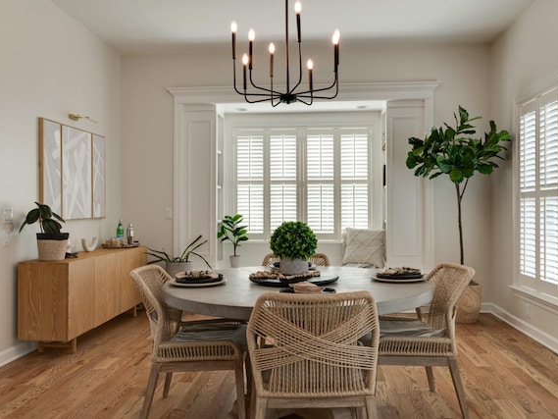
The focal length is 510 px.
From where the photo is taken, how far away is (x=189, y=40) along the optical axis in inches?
205

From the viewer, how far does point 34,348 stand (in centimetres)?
398

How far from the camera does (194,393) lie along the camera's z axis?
3063mm

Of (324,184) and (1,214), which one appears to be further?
(324,184)

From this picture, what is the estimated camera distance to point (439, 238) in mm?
5373

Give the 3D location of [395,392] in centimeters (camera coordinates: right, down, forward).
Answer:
(71, 111, 306)

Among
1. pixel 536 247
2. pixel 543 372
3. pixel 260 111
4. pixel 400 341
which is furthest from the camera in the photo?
pixel 260 111

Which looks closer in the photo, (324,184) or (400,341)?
(400,341)

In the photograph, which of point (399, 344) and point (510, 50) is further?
point (510, 50)

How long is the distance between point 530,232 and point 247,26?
3198 millimetres

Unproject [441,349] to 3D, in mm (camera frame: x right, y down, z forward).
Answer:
(780, 672, 2425)

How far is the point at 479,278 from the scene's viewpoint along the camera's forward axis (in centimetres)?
538

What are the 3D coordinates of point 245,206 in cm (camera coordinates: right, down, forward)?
(-41, -4, 627)

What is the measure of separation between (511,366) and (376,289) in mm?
1727

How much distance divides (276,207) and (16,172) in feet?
10.2

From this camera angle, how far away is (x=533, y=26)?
14.2 feet

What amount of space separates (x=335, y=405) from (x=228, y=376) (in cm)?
160

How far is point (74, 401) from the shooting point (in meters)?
2.92

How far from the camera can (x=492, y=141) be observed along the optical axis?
461cm

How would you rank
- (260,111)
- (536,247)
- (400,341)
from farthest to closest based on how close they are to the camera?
(260,111)
(536,247)
(400,341)

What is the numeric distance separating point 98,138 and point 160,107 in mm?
829

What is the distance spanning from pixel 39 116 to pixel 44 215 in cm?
88

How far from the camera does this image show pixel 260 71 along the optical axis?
5.49 metres
